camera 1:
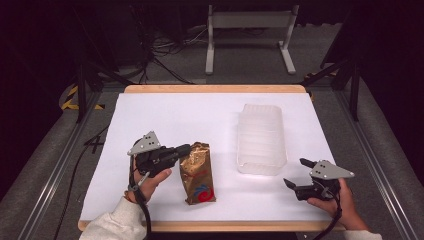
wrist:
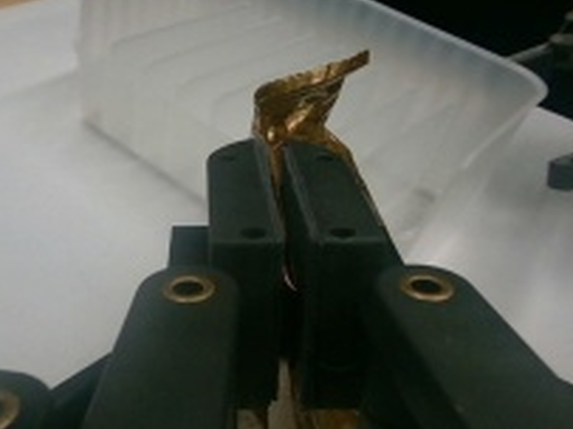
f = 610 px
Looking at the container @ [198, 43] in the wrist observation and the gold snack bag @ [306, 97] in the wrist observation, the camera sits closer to the gold snack bag.
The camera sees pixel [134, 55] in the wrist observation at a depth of 34.7 centimeters.
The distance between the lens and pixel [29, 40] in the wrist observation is 45.0 centimeters.
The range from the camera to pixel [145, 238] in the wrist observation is 30.9 centimeters.
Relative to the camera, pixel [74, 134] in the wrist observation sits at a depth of 36.6 centimeters.
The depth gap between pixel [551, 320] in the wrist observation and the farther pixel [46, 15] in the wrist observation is 14.9 centimeters.
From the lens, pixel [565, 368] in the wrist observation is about 31.4 centimeters away.
